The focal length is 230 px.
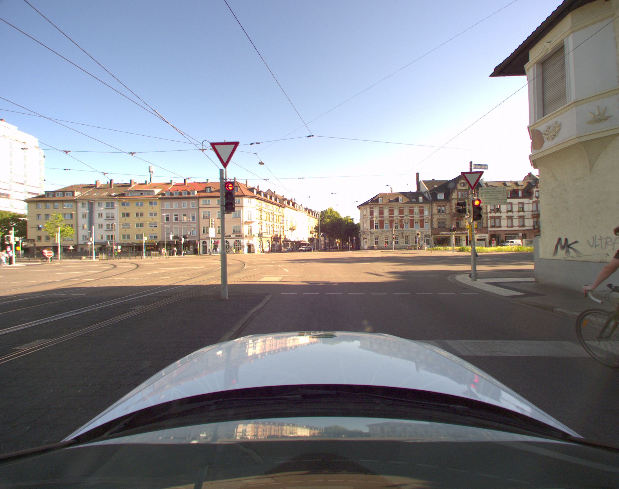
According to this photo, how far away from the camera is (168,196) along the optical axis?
5835 centimetres

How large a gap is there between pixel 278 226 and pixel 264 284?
65.1 meters

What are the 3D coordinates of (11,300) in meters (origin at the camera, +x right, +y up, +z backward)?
(-8.67, -1.61, -6.65)

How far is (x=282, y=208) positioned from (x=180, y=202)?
28683 mm

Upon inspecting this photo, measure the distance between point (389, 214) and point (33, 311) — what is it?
192 ft

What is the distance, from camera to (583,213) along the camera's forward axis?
6314 mm

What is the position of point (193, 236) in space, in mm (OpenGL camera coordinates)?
(-30223, 1501, -58244)

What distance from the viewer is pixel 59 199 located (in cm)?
5848

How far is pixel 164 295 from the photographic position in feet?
22.7

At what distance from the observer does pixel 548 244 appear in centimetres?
726

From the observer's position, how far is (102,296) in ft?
22.2

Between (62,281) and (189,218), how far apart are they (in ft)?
171

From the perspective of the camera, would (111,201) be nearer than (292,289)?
No

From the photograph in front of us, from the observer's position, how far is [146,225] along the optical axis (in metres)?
58.4

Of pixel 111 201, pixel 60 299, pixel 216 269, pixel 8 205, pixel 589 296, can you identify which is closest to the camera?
pixel 589 296

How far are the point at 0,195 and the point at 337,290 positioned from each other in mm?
118861

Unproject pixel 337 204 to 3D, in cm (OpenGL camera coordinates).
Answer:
(243, 389, -2380)

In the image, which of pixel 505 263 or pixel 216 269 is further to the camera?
pixel 505 263

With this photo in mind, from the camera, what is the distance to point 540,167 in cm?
749

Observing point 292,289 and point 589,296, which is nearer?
point 589,296

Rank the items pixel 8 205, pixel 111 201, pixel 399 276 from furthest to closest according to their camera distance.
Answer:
pixel 8 205 → pixel 111 201 → pixel 399 276

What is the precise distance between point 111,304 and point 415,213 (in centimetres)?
6055

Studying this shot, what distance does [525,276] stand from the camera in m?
9.23
